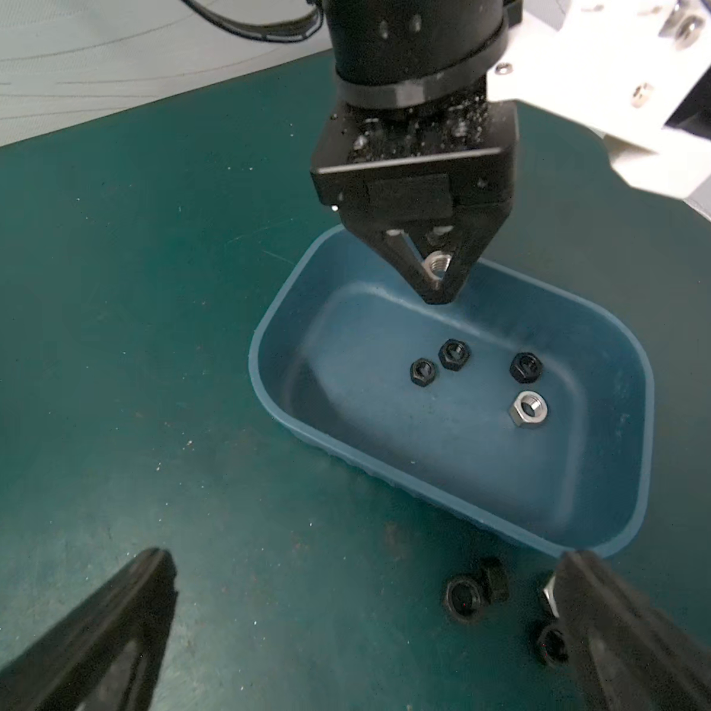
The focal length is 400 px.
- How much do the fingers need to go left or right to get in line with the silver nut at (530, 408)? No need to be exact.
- 14 cm to the right to line up with the silver nut at (530, 408).
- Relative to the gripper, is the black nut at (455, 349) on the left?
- no
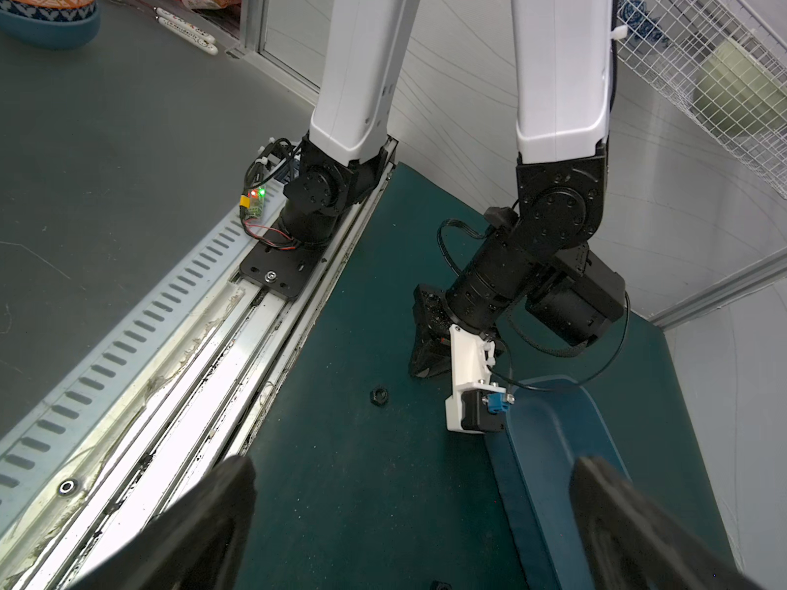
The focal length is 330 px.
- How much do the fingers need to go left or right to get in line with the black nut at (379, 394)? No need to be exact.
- 3 cm to the left to line up with the black nut at (379, 394).
